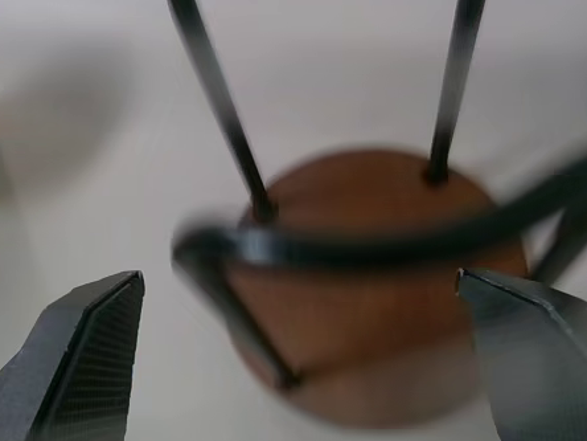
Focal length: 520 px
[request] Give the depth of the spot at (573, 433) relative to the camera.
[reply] 2.7 in.
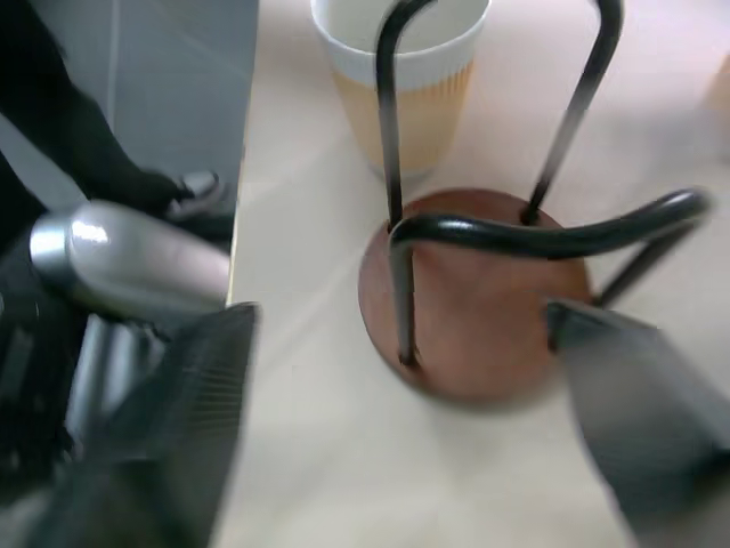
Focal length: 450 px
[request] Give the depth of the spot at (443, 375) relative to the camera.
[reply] 7.5 in.
